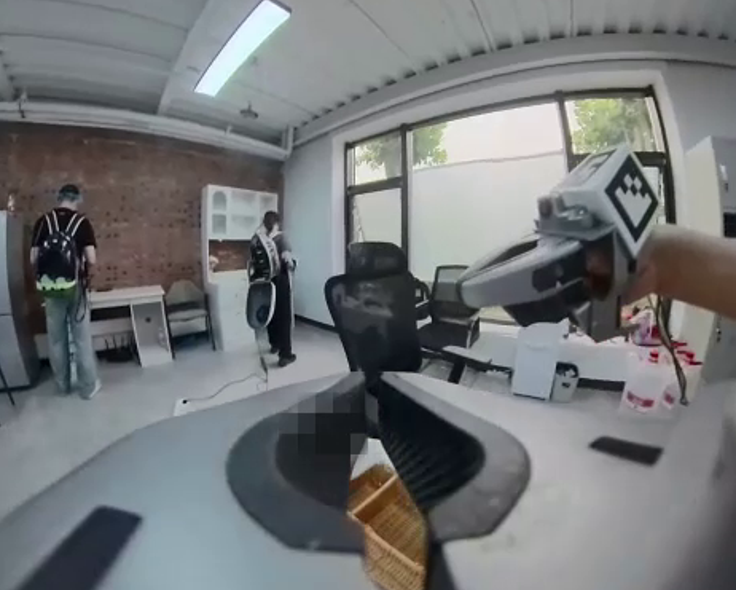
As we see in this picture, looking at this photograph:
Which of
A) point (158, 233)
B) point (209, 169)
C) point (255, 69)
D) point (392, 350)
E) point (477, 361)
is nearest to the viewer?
point (477, 361)

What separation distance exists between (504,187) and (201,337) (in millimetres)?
4119

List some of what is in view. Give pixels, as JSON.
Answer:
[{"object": "desk", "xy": [128, 313]}]

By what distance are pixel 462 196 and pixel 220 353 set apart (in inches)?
128.76

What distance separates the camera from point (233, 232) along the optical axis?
112.19 inches

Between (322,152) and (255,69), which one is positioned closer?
(255,69)

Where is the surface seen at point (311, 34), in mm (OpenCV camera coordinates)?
(-482, -2117, 1246)

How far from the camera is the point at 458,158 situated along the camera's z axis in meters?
2.263

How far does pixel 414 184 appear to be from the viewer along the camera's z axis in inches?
103.74

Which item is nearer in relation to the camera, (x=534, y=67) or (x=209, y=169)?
(x=534, y=67)

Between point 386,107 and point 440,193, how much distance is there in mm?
1195

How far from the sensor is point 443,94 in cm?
182.8

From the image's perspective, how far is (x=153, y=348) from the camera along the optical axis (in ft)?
7.230

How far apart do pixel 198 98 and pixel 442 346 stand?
3.671 m

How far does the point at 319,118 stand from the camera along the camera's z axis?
2.705m

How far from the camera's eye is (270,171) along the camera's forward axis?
3293mm

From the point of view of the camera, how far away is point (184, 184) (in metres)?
2.411

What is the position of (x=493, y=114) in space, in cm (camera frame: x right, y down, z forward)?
(134.9, -185.7, 190.9)
